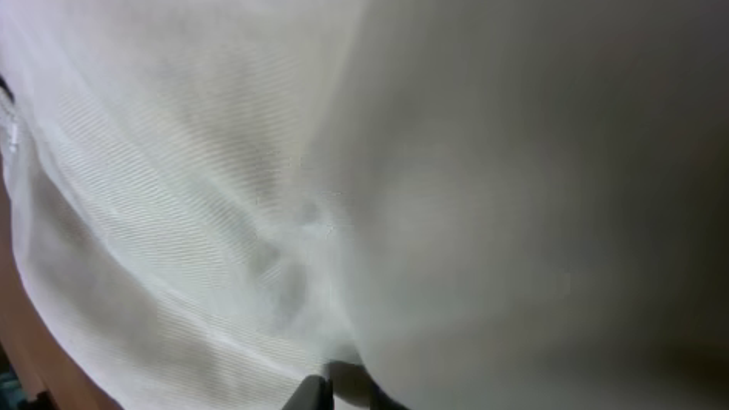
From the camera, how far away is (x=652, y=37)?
7.4 centimetres

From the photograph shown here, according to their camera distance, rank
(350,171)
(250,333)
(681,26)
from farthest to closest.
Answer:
(250,333) > (350,171) > (681,26)

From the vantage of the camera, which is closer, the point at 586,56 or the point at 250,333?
the point at 586,56

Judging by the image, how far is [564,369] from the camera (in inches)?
3.52

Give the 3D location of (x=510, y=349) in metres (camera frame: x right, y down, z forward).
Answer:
(0.028, 0.027, 0.095)

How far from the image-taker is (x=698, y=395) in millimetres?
79

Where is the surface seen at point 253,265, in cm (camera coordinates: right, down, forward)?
(-2.8, 1.5, 12.5)

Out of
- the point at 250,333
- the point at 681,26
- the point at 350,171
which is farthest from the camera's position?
the point at 250,333

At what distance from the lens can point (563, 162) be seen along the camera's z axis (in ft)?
0.28

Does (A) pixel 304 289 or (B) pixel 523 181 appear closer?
(B) pixel 523 181

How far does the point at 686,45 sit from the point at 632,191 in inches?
0.87

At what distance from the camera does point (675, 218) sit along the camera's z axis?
7.7cm

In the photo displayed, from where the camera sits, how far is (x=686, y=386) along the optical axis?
3.13 inches

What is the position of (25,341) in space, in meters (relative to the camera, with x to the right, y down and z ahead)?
(-0.257, 0.103, 0.364)

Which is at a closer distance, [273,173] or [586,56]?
[586,56]

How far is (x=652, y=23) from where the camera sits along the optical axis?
0.07 m

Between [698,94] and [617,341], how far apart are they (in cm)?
4.1

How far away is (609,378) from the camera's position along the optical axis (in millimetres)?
85

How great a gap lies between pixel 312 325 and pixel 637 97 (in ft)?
0.28

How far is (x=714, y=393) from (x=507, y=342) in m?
0.03

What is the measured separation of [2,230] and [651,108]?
1.348 feet

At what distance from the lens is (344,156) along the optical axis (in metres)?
0.10
